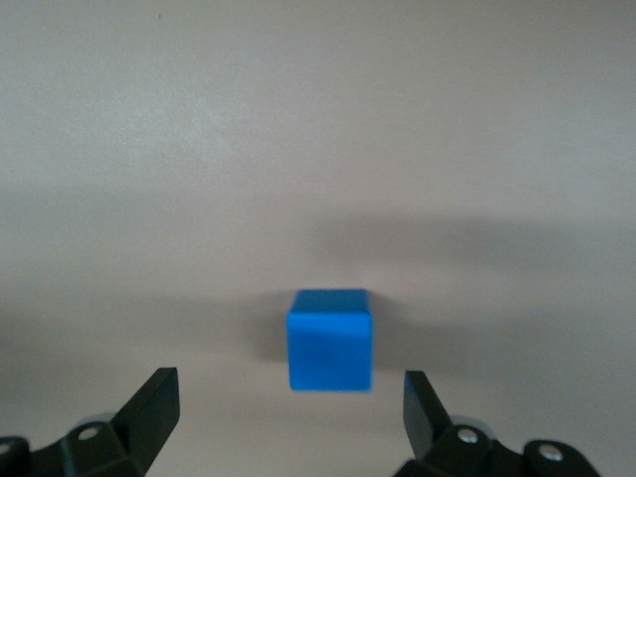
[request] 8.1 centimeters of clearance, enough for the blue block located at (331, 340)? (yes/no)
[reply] Yes
